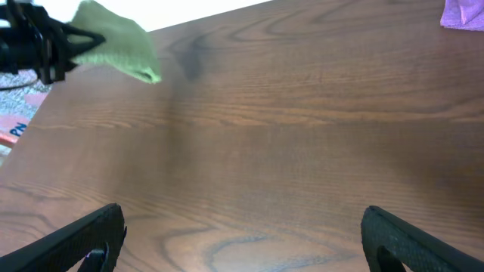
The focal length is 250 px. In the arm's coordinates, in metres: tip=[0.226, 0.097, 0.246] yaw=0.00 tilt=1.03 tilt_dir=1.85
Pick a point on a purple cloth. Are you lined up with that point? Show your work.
Purple cloth: pixel (463, 16)
Where the gripper would land if lowered vertically: (328, 263)
Error right in the picture ≈ 0.237 m
Error up in the picture ≈ 0.305 m
Picture right, in the arm's axes = (cos(yaw), sin(yaw)) = (cos(0.00), sin(0.00)) = (1.000, 0.000)
Picture up, in the arm's axes = (-sin(yaw), cos(yaw)) = (0.000, 1.000)
Move = error right × picture right + error up × picture up = 0.237 × (1.000, 0.000) + 0.305 × (0.000, 1.000) = (0.237, 0.305) m
New position = tip + move = (0.226, 0.097) + (0.237, 0.305) = (0.463, 0.402) m
Distance to move = √(0.237² + 0.305²) = 0.386 m
Lined up (within 0.02 m)? 0.386 ≥ 0.02, so no
